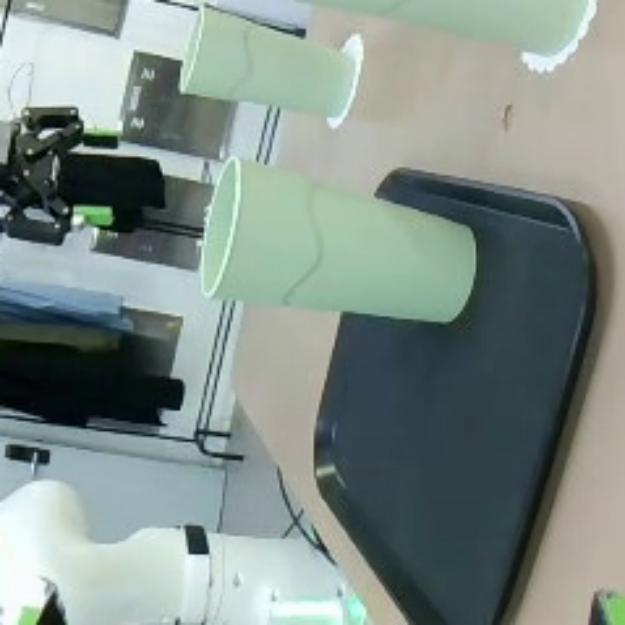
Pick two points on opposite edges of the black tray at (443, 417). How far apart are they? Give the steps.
Actual span ≈ 26.6 cm
Opposite edges: (392, 595), (503, 189)
Span in the image = √((503 − 392)² + (595 − 189)²) = 421 px
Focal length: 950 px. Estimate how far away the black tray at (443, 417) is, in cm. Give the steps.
Depth = focal length × actual span ÷ span in the image = 950 × 26.6 ÷ 421 = 60.0 cm
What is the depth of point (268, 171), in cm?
54.0
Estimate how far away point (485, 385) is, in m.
0.548
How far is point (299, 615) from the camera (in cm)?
101.7
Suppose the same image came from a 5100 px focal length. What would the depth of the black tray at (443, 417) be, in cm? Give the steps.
Depth = focal length × actual span ÷ span in the image = 5100 × 26.6 ÷ 421 = 322.2 cm
